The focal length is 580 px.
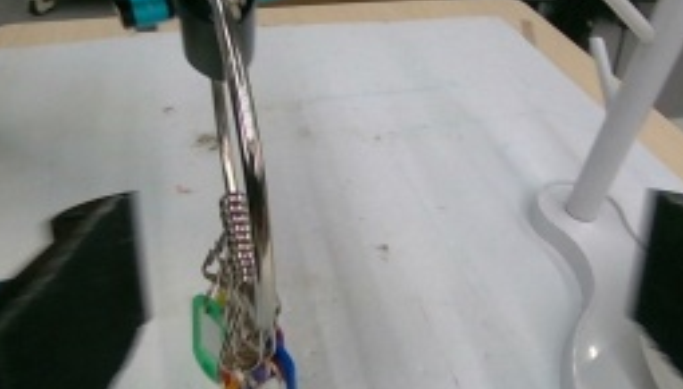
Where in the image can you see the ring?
(239, 146)

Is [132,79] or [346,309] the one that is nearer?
[346,309]

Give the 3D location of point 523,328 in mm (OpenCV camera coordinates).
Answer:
(100, 74, 322)

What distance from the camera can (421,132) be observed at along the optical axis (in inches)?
18.16

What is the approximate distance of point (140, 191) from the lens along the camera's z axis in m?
0.381

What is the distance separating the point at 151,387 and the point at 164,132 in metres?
0.214

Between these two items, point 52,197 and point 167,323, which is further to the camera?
point 52,197

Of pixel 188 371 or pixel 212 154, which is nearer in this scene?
pixel 188 371

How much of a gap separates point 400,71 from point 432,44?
0.073m

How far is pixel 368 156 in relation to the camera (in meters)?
0.431

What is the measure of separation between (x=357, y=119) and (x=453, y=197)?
0.363ft

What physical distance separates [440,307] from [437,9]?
18.26 inches

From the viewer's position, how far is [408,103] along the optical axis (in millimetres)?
495

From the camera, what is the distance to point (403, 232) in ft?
1.226

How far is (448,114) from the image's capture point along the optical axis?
0.485 metres

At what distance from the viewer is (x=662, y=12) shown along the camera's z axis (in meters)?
0.290

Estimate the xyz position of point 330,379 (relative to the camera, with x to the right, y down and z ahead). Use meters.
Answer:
(-0.005, 0.091, 0.287)

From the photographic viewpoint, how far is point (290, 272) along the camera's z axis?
1.112 ft
